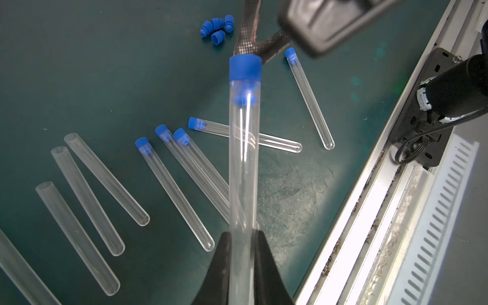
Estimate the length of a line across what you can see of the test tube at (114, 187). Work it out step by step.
Actual span: about 15.4 cm
Edge pixels: (68, 134), (147, 224)
Span in pixels = sqrt((147 - 68)^2 + (224 - 134)^2) = 120 px
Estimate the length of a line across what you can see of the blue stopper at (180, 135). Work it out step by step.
Actual span: about 2.3 cm
Edge pixels: (176, 130), (188, 144)
Span in pixels = sqrt((188 - 176)^2 + (144 - 130)^2) = 18 px
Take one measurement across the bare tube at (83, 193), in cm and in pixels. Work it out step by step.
Actual span: about 15.3 cm
Edge pixels: (56, 147), (120, 254)
Span in pixels = sqrt((120 - 56)^2 + (254 - 147)^2) = 125 px
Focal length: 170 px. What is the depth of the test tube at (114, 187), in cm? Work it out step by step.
Distance = focal length * actual span / span in pixels = 170 * 15.4 / 120 = 21.8 cm
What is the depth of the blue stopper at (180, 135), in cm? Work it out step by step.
Distance = focal length * actual span / span in pixels = 170 * 2.3 / 18 = 21.7 cm
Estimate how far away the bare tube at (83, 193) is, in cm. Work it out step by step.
Distance = focal length * actual span / span in pixels = 170 * 15.3 / 125 = 20.8 cm
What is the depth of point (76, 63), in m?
0.25
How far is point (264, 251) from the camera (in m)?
0.08
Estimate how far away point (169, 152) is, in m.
0.23
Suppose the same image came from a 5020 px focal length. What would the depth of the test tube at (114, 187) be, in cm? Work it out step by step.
Distance = focal length * actual span / span in pixels = 5020 * 15.4 / 120 = 644.2 cm
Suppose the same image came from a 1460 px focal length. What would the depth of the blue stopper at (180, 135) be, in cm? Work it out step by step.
Distance = focal length * actual span / span in pixels = 1460 * 2.3 / 18 = 186.6 cm
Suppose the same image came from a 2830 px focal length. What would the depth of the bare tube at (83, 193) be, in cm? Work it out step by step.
Distance = focal length * actual span / span in pixels = 2830 * 15.3 / 125 = 346.4 cm
